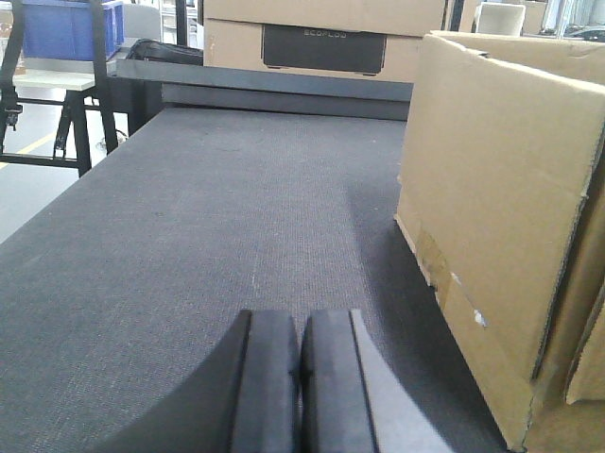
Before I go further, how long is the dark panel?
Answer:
The estimate for the length of the dark panel is 25.9 cm.
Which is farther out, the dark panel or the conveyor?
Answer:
Of the dark panel and the conveyor, the more distant from the viewpoint is the dark panel.
